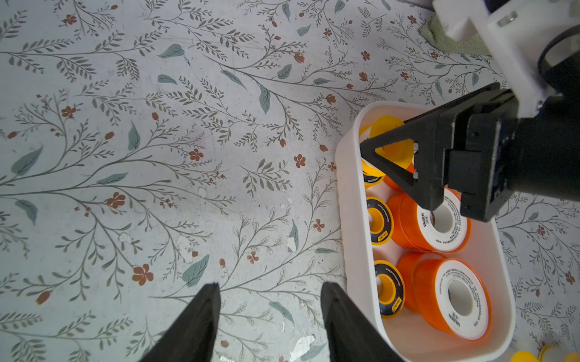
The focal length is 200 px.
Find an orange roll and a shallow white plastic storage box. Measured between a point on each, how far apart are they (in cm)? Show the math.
Orange roll: at (452, 298), depth ≈ 22.2 cm
Shallow white plastic storage box: at (420, 343), depth ≈ 20.4 cm
Offset across the image ≈ 5.8 cm
Depth offset = 22.2 - 20.4 = 1.8 cm
Straight-line distance = sqrt(offset across the image^2 + depth offset^2) = sqrt(5.8^2 + 1.8^2) = 6.1 cm
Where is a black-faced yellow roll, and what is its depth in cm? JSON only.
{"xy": [389, 279], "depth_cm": 22.9}
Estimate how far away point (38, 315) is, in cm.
17.6
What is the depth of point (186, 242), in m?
0.211
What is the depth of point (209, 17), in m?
0.276
